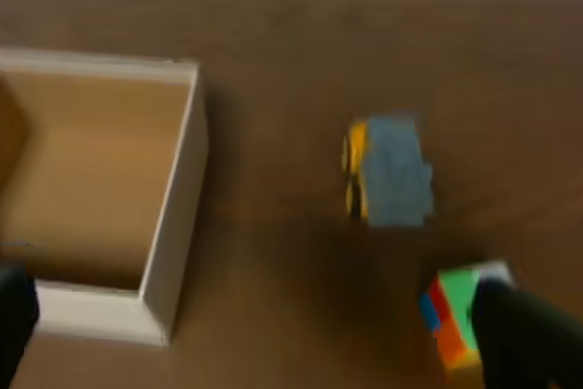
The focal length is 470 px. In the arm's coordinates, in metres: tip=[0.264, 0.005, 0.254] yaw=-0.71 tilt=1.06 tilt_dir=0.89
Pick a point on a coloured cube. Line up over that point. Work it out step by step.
Coloured cube: pixel (457, 312)
Going straight down, the gripper lands: below the picture
Offset right in the picture ≈ 0.126 m
Offset up in the picture ≈ 0.059 m
Picture right, in the arm's axes = (cos(yaw), sin(yaw)) = (cos(-0.71), sin(-0.71)) = (0.758, -0.652)
Picture up, in the arm's axes = (-sin(yaw), cos(yaw)) = (0.652, 0.758)
Move = offset right × picture right + offset up × picture up = 0.126 × (0.758, -0.652) + 0.059 × (0.652, 0.758) = (0.134, -0.037) m
New position = tip + move = (0.264, 0.005) + (0.134, -0.037) = (0.398, -0.032) m
Length of the move = √(0.134² + (-0.037)²) = 0.139 m
Already lined up (within 0.02 m)? 0.139 ≥ 0.02, so no
